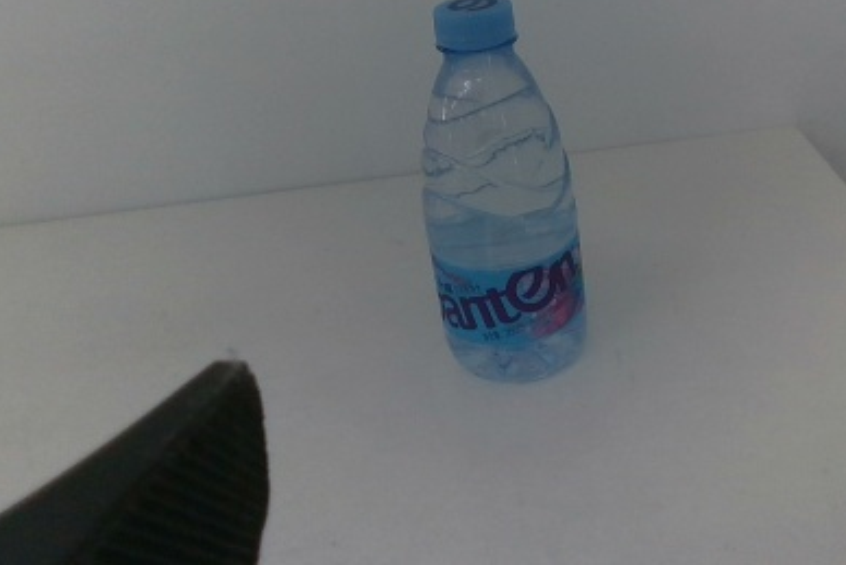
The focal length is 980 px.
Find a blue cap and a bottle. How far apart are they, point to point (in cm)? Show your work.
Blue cap: pixel (476, 27), depth ≈ 37.6 cm
Bottle: pixel (500, 201), depth ≈ 39.6 cm
Gap across the image ≈ 6.8 cm
Depth gap = 39.6 − 37.6 = 2.0 cm
Distance = √(gap across the image² + depth gap²) = √(6.8² + 2.0²) = 7.1 cm
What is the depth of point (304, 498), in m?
0.385
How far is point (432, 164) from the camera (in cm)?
39.8
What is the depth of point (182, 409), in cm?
10.0
